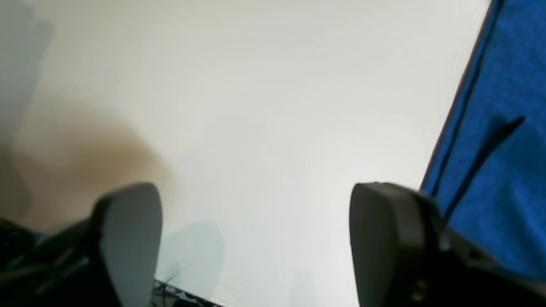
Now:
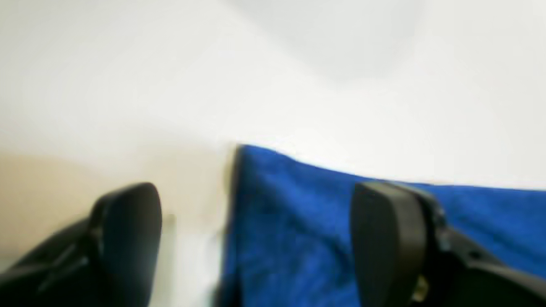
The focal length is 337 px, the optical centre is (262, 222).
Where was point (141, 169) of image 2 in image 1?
out of view
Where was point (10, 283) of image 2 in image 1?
on the gripper
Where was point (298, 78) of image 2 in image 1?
out of view
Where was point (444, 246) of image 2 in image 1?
on the gripper
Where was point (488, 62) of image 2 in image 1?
out of view
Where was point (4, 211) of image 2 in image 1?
out of view
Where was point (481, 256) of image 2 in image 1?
on the gripper
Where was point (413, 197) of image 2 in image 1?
on the gripper
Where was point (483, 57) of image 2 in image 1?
out of view
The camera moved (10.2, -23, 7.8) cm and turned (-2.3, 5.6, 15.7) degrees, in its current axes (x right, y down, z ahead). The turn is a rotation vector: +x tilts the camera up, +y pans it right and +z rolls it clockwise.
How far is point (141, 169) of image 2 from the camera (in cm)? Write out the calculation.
Same point in image 1: out of view, so can't triangulate
Estimated depth ≈ 14.4 cm
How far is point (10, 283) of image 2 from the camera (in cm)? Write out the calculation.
Same point in image 1: it moves with the camera, so can't triangulate
Estimated depth ≈ 6.1 cm
